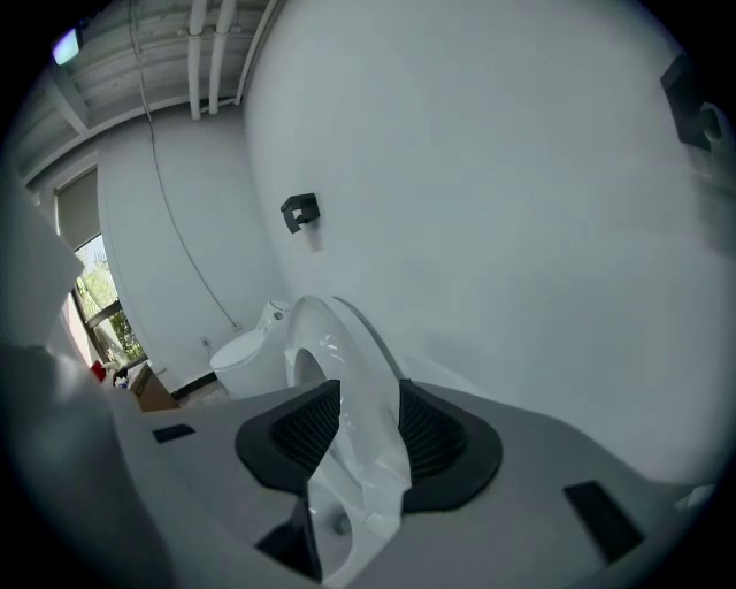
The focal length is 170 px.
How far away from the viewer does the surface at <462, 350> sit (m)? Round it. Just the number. 0.40
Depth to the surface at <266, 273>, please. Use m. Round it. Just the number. 1.49
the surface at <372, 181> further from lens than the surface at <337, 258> No.
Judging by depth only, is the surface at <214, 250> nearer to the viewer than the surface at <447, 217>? No.
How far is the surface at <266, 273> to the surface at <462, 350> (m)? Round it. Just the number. 1.66
